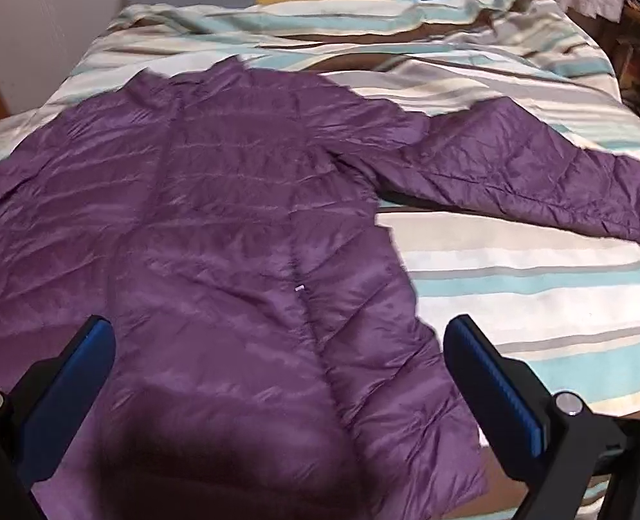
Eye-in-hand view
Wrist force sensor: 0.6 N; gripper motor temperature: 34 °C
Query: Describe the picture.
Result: A purple quilted jacket is spread out on a bed with striped bedding, with two dark gripper fingers in the foreground.
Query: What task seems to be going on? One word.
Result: Folding
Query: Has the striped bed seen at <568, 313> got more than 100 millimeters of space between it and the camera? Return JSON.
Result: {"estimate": true}
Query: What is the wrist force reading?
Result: The wrist force sensor reads 0.6 N.
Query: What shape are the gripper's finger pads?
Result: Long and roughly rectangular
